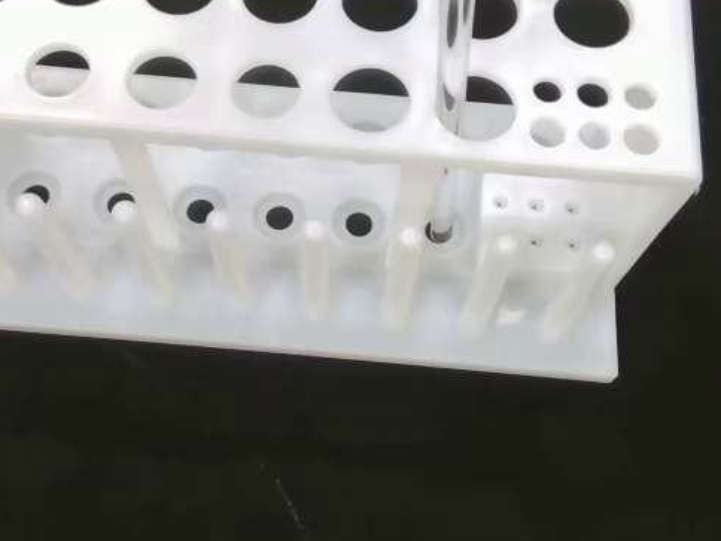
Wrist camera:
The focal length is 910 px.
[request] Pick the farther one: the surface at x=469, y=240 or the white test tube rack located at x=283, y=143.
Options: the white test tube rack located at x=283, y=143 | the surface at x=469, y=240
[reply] the surface at x=469, y=240
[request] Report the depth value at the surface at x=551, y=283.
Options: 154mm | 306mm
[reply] 306mm
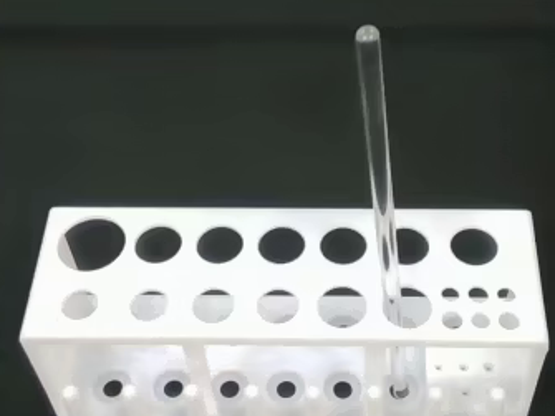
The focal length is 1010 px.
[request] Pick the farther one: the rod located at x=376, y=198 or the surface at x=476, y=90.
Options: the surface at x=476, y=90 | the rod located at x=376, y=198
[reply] the surface at x=476, y=90
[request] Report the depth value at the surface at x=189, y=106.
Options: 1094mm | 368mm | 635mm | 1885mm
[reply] 635mm
